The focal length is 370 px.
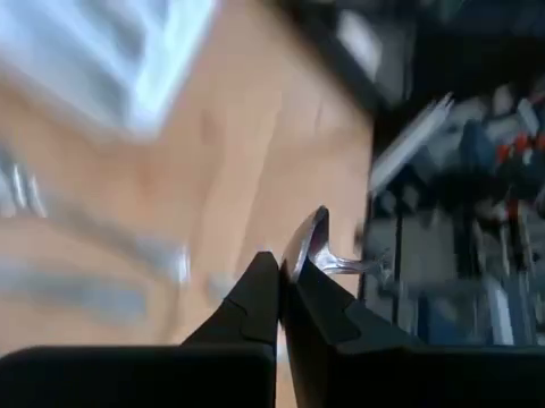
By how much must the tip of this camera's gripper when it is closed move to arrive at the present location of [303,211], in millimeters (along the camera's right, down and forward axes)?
(29, -12, 275)

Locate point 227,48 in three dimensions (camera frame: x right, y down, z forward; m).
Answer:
(-0.044, -0.150, 0.353)

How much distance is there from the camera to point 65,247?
20.6 cm

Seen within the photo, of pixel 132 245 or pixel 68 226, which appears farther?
pixel 132 245

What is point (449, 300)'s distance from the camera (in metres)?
2.000

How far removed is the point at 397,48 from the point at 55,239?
0.471 meters

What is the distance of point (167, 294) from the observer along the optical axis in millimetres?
248

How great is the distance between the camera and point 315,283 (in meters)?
0.083

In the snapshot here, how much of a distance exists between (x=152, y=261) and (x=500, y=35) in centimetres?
46.0

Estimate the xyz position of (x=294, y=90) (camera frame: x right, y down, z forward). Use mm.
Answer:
(25, -130, 424)

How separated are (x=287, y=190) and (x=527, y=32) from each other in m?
0.329

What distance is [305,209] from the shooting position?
38.9 centimetres

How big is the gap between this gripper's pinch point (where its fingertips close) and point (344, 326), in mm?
46

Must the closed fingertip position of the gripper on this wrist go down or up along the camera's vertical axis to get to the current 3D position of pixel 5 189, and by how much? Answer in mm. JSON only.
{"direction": "up", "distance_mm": 28}

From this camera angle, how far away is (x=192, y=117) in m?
0.301

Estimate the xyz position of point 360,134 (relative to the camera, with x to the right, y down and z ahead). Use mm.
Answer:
(121, -97, 522)

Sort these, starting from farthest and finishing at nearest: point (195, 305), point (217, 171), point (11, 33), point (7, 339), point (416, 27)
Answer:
point (416, 27) > point (217, 171) > point (195, 305) > point (11, 33) > point (7, 339)

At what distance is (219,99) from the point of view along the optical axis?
12.98 inches

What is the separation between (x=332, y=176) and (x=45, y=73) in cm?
31.3

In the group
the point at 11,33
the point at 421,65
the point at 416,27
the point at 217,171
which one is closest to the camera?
the point at 11,33

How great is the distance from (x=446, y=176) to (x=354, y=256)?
35.8 centimetres

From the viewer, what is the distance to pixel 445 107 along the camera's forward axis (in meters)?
0.508

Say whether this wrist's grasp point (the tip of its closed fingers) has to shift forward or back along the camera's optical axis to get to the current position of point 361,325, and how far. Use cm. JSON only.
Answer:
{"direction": "back", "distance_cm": 4.5}

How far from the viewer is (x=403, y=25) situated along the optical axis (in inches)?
17.84

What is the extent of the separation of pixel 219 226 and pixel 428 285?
2074mm

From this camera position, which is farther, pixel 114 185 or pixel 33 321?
pixel 114 185

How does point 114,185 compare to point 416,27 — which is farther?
point 416,27
